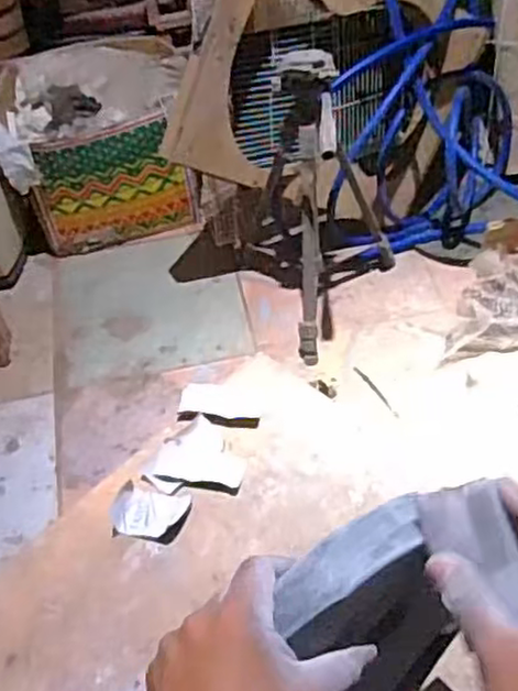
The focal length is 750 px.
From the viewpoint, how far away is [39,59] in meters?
1.637

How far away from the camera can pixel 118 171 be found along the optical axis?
1.558m

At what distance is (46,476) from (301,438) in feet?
2.104

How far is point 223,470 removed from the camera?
837 millimetres

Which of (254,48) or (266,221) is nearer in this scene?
(254,48)

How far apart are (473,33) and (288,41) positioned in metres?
0.391

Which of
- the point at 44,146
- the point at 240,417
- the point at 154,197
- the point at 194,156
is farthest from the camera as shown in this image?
the point at 154,197

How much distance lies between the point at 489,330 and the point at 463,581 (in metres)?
1.033

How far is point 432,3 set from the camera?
1.484m

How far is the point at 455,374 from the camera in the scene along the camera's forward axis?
139.5cm

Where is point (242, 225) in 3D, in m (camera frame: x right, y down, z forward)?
(-0.034, -0.246, 1.549)

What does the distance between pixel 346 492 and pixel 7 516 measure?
726 millimetres

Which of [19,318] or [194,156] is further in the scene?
[19,318]

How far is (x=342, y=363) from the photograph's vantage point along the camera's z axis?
4.746ft

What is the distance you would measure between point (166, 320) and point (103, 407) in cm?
24.3

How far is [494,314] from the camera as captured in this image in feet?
4.543

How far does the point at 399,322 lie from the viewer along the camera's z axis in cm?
149.4

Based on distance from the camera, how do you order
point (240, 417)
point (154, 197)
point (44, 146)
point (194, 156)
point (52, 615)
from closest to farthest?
point (52, 615) < point (240, 417) < point (194, 156) < point (44, 146) < point (154, 197)

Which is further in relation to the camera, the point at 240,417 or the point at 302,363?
the point at 302,363

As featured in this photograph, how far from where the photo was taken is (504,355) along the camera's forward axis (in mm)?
1409

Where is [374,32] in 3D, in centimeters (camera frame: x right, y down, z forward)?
(21.0, -56.8, 139.3)

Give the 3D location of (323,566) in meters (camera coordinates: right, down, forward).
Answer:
(0.036, 0.123, 0.415)

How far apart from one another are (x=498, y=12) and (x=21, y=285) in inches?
45.09
